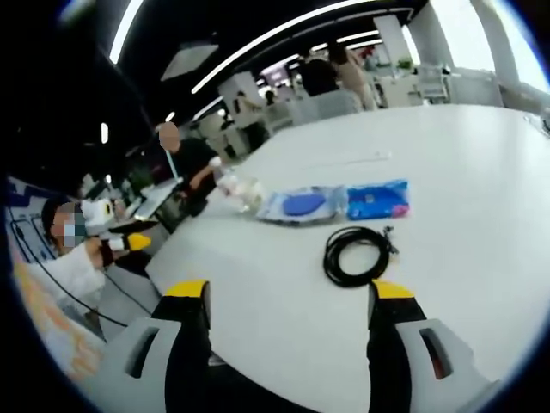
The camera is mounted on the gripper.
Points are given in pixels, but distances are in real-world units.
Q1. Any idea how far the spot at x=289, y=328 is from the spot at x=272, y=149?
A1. Just about 884 millimetres.

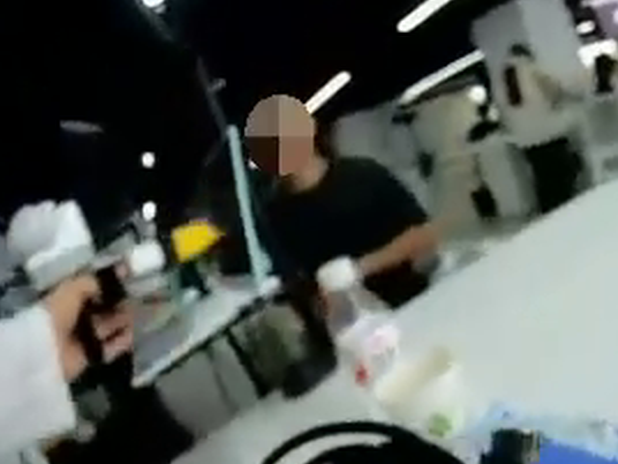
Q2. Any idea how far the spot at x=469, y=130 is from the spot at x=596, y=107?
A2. Just about 2011 millimetres.

